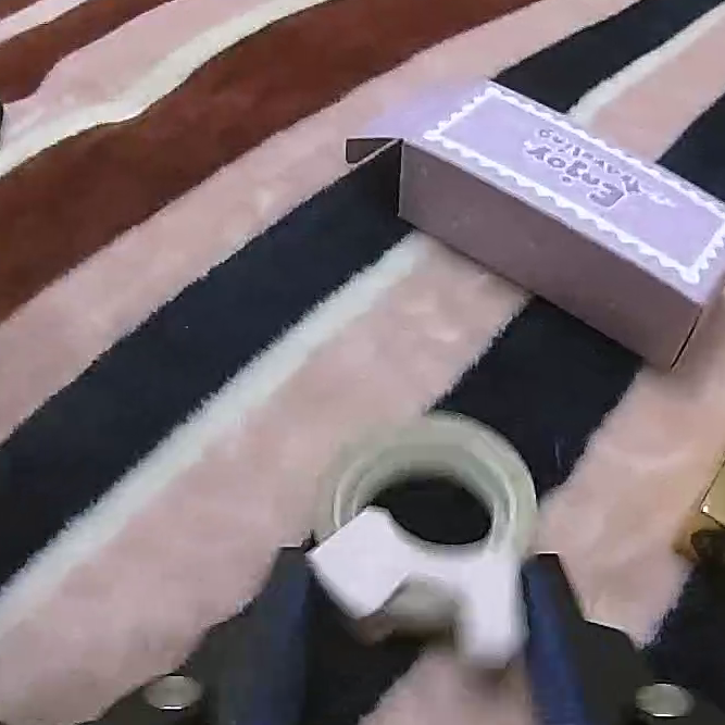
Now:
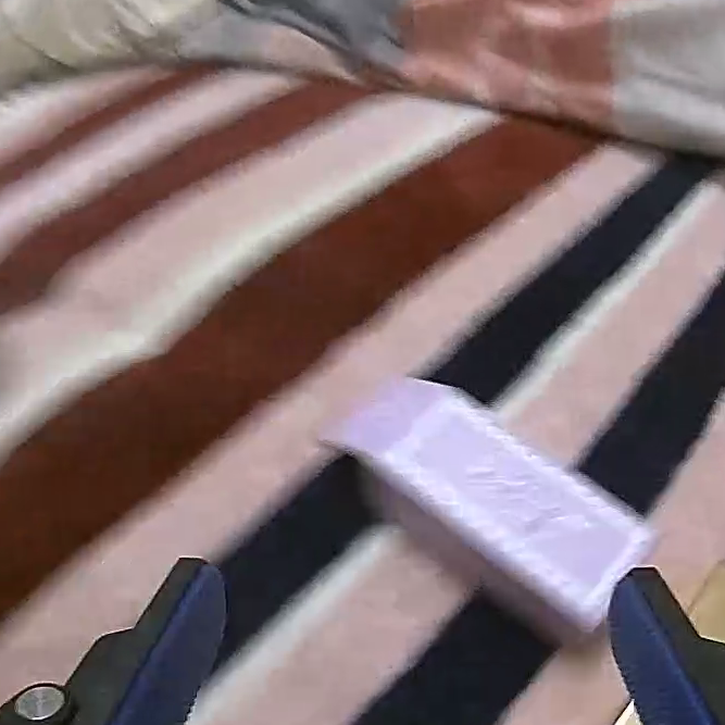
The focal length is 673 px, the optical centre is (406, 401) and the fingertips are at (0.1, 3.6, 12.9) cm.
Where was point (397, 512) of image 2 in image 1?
[429, 214]
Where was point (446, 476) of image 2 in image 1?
[492, 151]
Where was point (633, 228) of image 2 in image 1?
[660, 25]
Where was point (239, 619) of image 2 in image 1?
[232, 341]
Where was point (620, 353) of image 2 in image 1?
[664, 108]
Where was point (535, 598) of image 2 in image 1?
[622, 272]
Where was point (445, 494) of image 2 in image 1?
[494, 166]
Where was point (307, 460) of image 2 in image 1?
[316, 178]
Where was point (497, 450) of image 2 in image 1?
[549, 129]
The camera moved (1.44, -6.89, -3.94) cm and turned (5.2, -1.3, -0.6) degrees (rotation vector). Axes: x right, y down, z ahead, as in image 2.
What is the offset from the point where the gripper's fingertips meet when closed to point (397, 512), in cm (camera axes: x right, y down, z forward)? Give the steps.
Same point in image 1: (429, 214)
Lens distortion: small
Corrected for the turn = (429, 214) rotated by (-5.2, 1.3, 0.6) degrees = (445, 279)
Parallax in y = 279 - 512 = -233 px
Pixels from centre = 279 - 401 = -122 px
Depth = (focal length * move down - pixels from centre * move ahead) / parallax = (673 * (-6.89) - (-122) * (-3.94)) / (-233) = (-4636.97 - 480.68) / (-233) = -5117.65 / (-233) = 22.0 cm
Right of the camera = (x - centre x) * depth / focal length = (397 - 406) * 22.0 / 673 = -0.3 cm
Down from the camera = (y - centre y) * depth / focal length = (512 - 401) * 22.0 / 673 = 3.6 cm
From the fingertips = (right, down, depth) - fingertips = (-0.3, 3.6, 22.0) - (0.1, 3.6, 12.9) = (-0.4, 0.0, 9.1) cm
Between the fingers? no
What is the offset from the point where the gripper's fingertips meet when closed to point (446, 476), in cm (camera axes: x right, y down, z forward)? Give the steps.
Same point in image 1: (492, 151)
Lens distortion: small
Corrected for the turn = (492, 151) rotated by (-5.2, 1.3, 0.6) degrees = (507, 219)
Parallax in y = 219 - 476 = -257 px
Pixels from centre = 219 - 401 = -182 px
Depth = (focal length * move down - pixels from centre * move ahead) / parallax = (673 * (-6.89) - (-182) * (-3.94)) / (-257) = (-4636.97 - 717.08) / (-257) = -5354.05 / (-257) = 20.8 cm
Right of the camera = (x - centre x) * depth / focal length = (446 - 406) * 20.8 / 673 = 1.2 cm
Down from the camera = (y - centre y) * depth / focal length = (476 - 401) * 20.8 / 673 = 2.3 cm
From the fingertips = (right, down, depth) - fingertips = (1.2, 2.3, 20.8) - (0.1, 3.6, 12.9) = (1.1, -1.3, 7.9) cm
Between the fingers? no
